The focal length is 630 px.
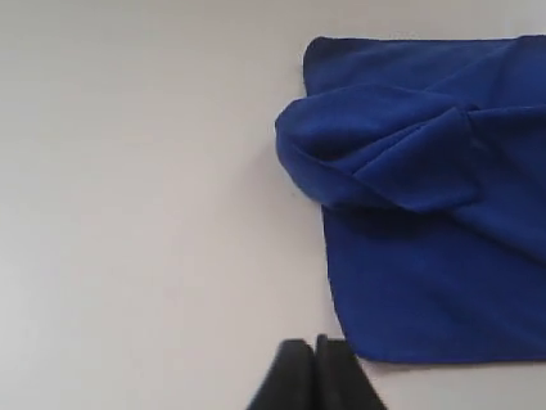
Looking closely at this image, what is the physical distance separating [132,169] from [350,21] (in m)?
0.25

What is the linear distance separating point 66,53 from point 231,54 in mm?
140

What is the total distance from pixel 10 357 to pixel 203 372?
0.376 feet

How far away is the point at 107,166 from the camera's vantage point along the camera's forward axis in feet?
1.56

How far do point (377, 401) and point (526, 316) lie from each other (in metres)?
0.32

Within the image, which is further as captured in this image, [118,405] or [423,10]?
[423,10]

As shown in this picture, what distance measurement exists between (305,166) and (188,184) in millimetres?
91

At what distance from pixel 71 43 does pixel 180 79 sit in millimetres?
106

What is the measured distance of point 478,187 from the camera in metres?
0.43

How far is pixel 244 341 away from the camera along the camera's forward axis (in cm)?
39.1

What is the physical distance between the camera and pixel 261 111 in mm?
512

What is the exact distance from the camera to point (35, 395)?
37.2 cm

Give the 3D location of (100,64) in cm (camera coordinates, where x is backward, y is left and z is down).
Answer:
(-54.4, 14.4, -11.7)

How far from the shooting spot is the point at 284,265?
1.392 ft

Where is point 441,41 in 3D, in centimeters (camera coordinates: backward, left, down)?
(-53.2, -14.2, -13.8)

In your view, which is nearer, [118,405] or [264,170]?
[118,405]

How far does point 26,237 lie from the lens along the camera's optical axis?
1.439 feet

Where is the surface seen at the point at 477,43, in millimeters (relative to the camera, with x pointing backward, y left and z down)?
(-527, -171, -136)

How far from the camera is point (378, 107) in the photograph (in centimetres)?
46.2

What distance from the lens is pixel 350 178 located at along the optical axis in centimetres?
41.6
